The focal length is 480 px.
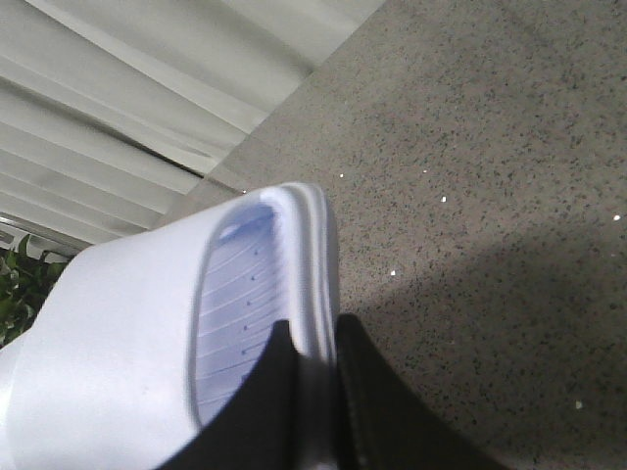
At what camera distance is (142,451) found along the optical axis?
0.129 meters

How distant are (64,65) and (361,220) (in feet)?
1.865

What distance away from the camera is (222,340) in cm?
17.3

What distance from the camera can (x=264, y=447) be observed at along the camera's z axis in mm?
66

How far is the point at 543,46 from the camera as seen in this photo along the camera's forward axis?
0.302 metres

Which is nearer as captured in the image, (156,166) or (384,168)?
(384,168)

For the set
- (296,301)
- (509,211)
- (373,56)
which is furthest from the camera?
(373,56)

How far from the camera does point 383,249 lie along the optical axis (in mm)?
359

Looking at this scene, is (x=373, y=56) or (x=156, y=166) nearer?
(x=373, y=56)

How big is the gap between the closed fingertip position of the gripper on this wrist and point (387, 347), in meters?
0.206

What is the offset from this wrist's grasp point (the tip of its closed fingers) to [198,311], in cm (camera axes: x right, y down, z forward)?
(-3.4, -0.7, 1.7)

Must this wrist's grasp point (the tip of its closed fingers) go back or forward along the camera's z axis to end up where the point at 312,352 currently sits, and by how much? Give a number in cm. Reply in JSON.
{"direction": "back", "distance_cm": 2.2}

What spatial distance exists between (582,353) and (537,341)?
22 millimetres

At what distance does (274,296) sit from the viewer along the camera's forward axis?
164 millimetres

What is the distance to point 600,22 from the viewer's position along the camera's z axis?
27.0cm

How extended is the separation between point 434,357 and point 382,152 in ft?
0.658

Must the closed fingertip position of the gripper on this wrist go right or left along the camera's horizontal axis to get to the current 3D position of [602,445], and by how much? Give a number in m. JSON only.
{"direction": "right", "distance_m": 0.109}

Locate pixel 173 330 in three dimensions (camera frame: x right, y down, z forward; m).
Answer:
(-0.040, 0.029, 0.133)

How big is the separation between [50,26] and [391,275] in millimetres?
635

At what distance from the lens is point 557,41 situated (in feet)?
0.960

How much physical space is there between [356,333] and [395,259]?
0.243m

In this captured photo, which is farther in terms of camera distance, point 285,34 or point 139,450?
point 285,34

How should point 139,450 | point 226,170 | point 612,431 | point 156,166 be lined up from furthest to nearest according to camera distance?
point 156,166, point 226,170, point 612,431, point 139,450

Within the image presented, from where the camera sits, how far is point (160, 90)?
77.5 cm

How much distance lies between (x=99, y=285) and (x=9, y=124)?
2.957ft

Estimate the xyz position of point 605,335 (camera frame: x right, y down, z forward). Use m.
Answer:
(0.120, 0.046, 0.201)

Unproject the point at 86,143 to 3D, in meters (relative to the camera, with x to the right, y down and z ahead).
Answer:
(-0.450, -0.159, 0.943)
